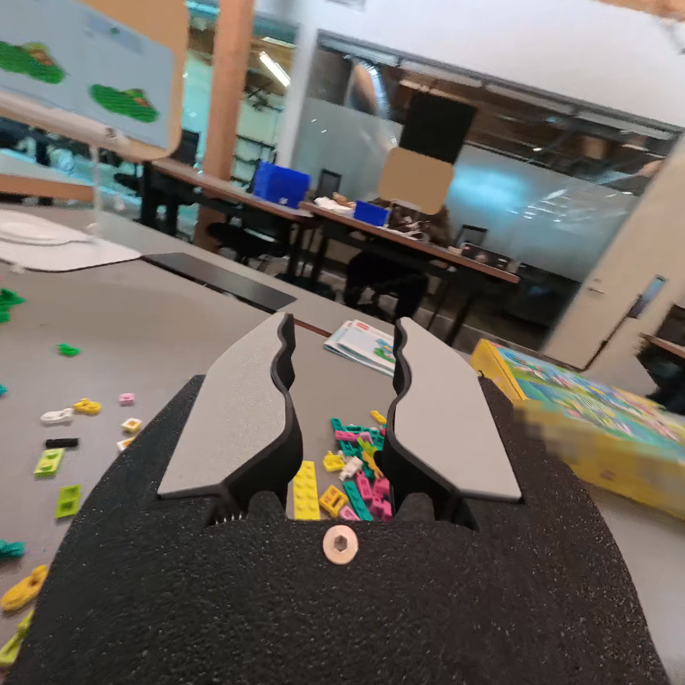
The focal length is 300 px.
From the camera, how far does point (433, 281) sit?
3.707 m

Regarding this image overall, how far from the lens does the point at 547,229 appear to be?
128.83 inches

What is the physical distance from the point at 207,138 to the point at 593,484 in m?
3.191

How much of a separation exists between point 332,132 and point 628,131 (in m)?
3.001

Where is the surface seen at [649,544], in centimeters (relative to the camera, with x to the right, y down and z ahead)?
(26.7, 17.6, 25.7)

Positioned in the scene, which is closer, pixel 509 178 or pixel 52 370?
pixel 52 370

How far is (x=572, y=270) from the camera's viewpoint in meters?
3.348

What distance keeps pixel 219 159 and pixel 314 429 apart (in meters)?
2.978

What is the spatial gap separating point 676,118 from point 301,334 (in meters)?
4.339

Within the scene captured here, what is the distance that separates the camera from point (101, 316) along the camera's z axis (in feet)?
1.012

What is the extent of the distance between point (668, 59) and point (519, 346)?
2843 mm

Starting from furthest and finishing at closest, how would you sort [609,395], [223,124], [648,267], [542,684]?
[648,267], [223,124], [609,395], [542,684]

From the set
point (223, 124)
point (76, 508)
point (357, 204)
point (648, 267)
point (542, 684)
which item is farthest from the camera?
point (648, 267)

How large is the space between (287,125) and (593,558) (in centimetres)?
439.8

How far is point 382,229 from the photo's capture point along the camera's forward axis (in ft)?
5.034

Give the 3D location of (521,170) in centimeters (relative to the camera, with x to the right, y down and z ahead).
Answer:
(192.6, -185.2, 316.2)

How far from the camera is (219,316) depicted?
39.0 cm

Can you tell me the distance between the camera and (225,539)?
0.050m

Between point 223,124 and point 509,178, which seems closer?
point 223,124

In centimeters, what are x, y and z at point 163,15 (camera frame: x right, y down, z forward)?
(-23.6, -43.0, 38.7)

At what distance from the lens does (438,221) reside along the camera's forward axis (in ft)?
6.587

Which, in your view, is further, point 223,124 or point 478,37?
point 478,37

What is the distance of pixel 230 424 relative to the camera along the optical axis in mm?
75
